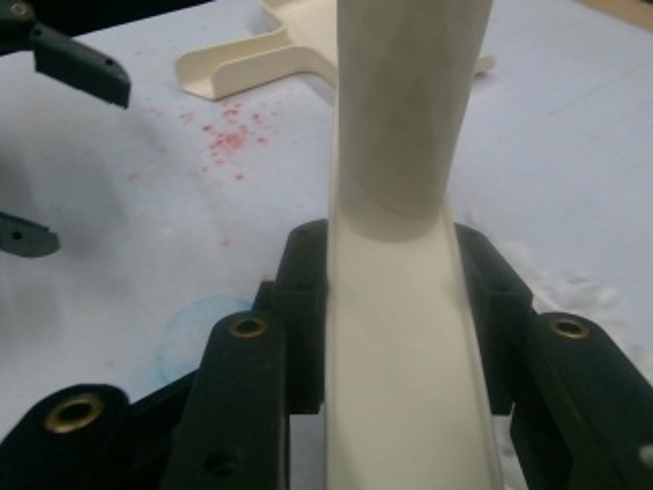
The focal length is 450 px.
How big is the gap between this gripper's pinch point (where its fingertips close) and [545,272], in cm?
11.8

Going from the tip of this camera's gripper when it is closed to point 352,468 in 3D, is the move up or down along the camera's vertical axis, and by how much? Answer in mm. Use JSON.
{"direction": "down", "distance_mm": 27}

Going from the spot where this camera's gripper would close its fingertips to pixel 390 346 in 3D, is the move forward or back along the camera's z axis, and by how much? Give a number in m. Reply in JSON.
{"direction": "back", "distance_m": 0.033}

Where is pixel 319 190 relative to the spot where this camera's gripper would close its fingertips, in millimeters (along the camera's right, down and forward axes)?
(-17, -35, 121)

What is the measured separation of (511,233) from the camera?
20.9 cm

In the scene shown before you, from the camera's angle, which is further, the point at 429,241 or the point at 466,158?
the point at 466,158

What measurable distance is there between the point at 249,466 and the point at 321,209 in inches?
7.14

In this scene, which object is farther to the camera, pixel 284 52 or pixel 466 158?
pixel 284 52

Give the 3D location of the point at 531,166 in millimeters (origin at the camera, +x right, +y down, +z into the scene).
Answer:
(113, -43, 239)

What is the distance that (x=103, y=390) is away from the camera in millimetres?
63

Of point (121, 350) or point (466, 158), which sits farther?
point (466, 158)

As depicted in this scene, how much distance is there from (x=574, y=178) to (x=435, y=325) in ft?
0.644

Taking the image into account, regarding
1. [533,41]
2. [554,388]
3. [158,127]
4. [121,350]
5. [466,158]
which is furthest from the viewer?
[533,41]

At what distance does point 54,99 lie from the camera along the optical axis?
293 millimetres

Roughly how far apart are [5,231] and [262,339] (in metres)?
0.140

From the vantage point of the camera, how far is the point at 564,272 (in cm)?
19.4

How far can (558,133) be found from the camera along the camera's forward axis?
0.256 m

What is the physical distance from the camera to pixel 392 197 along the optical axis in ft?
0.306

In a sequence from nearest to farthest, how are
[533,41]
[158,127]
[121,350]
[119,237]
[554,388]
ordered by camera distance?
[554,388]
[121,350]
[119,237]
[158,127]
[533,41]

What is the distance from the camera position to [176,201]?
23.2 centimetres

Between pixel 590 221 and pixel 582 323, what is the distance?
0.169 meters

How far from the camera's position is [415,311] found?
8.3 cm

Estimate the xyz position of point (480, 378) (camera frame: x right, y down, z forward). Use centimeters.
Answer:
(2.6, 2.2, 7.3)

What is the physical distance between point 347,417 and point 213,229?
0.534ft

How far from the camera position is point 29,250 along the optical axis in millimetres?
166

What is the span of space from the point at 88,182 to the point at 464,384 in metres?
0.235

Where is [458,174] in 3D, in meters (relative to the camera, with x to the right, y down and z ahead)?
(0.071, -0.038, 0.237)
